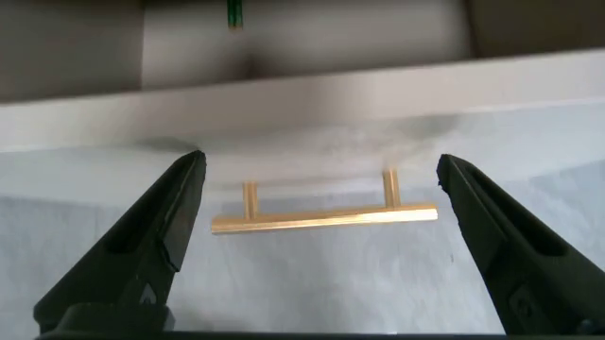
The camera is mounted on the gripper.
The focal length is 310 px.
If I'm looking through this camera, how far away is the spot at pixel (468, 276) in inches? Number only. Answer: 19.9
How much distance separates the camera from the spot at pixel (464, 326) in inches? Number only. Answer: 21.3
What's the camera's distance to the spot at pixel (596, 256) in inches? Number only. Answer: 20.7
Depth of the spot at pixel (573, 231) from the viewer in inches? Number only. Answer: 21.1
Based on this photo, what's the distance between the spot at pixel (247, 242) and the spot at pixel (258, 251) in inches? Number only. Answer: 1.1
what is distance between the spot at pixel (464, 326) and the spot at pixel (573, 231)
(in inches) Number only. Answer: 10.0
